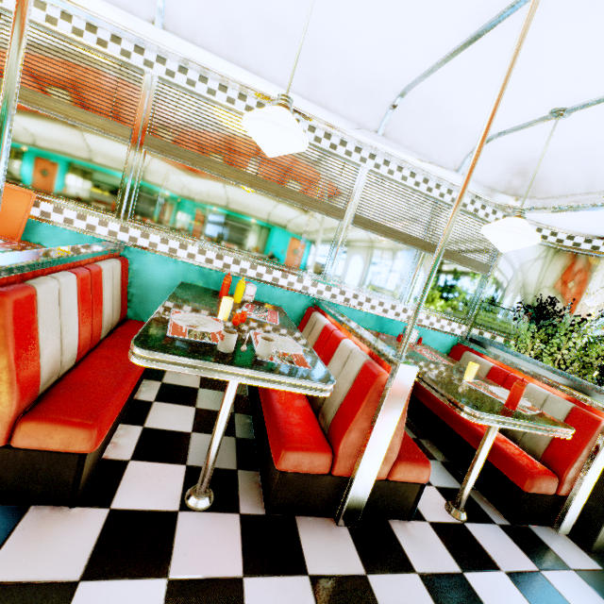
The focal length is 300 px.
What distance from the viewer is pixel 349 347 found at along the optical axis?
2.14 metres

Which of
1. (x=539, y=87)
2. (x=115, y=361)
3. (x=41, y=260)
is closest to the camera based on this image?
(x=41, y=260)

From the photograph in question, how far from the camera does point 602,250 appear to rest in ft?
11.2

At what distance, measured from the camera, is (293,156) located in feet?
9.29

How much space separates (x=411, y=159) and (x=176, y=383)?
3.15 metres

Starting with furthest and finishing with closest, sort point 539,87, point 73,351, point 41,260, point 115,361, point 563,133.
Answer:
1. point 563,133
2. point 539,87
3. point 115,361
4. point 73,351
5. point 41,260

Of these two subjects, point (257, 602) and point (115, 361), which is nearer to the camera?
point (257, 602)

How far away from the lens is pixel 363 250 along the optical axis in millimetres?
3291

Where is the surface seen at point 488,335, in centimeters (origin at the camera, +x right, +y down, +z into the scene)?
(239, 43, 387)

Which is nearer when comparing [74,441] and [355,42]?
[74,441]

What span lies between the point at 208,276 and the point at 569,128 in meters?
3.33

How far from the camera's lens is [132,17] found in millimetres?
2250

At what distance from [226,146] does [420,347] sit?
9.28 ft

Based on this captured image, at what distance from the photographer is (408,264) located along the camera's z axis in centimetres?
346

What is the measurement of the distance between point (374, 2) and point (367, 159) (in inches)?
49.0

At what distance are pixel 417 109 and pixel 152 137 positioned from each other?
2359 millimetres

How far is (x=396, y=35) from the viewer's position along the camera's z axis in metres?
2.08

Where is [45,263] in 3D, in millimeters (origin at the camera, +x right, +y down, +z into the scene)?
(-1283, -191, 1512)

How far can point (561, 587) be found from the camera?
1919 millimetres

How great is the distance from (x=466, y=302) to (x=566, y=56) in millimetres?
2502

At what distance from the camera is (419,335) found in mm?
3680

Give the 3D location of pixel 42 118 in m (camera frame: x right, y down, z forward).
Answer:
(-2.04, -1.45, 2.38)

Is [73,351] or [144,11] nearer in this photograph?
[73,351]
